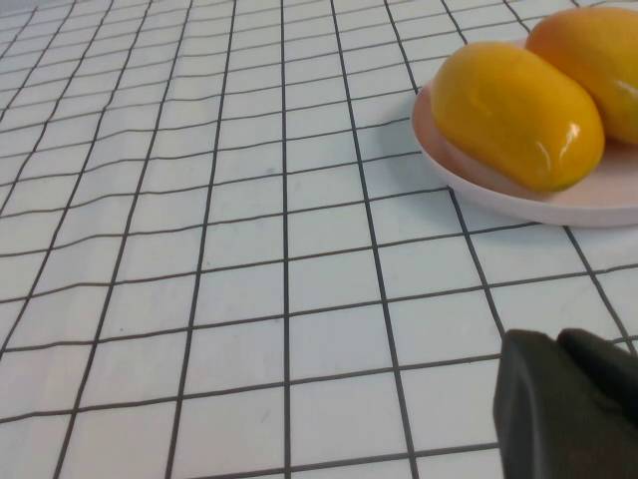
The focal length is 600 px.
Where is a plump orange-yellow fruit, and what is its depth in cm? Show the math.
Location: (503, 105)
Opposite edges: (441, 66), (597, 163)
Span in pixels = √((597 − 441)² + (163 − 66)²) = 184 px
Real span ≈ 10.1 cm
Depth = focal length × real span / span in pixels = 600 × 10.1 / 184 = 32.9 cm
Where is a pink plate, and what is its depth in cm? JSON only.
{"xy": [603, 202], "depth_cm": 30.9}
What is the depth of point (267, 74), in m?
0.478
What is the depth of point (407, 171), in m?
0.359
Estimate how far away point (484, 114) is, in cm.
30.7
